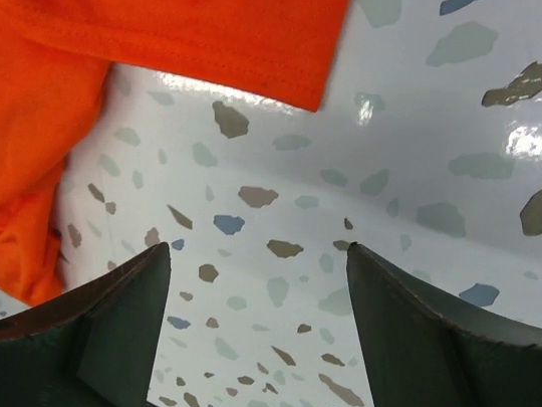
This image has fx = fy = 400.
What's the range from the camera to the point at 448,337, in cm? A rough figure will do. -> 7 cm
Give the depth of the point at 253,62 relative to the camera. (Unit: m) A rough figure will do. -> 0.16 m
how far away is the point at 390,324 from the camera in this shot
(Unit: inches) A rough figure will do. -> 4 in
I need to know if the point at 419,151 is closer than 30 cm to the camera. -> yes
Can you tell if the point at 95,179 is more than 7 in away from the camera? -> yes
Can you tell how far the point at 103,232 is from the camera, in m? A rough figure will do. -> 0.26 m
